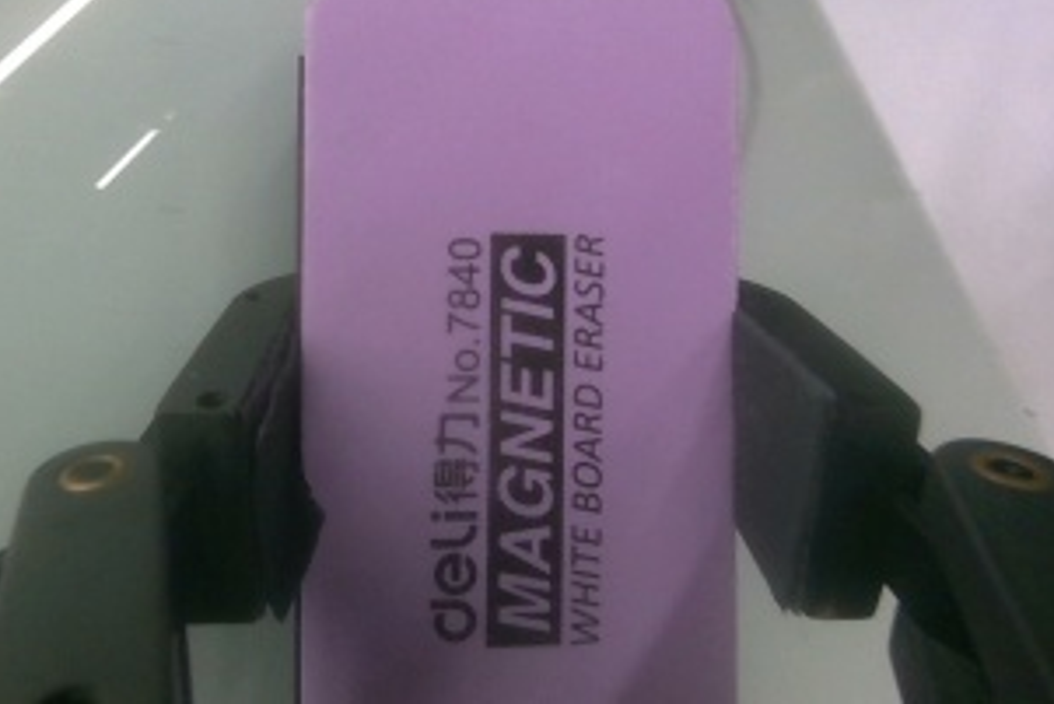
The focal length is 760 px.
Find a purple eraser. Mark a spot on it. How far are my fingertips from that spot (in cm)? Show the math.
Where the fingertips would meet: pixel (495, 334), depth ≈ 11.4 cm
Purple eraser: pixel (519, 148), depth ≈ 8.5 cm
Ahead = object depth - fingertip depth = 8.5 - 11.4 = -2.9 cm
Right of the fingertips ≈ 0.0 cm
Down from the fingertips ≈ -2.3 cm
Total distance = √(ahead² + right² + down²) = √((-2.9)² + 0.0² + (-2.3)²) = 3.7 cm
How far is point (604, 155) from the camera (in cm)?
8.5
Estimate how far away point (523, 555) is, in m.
0.084
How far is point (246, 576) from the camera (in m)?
0.070
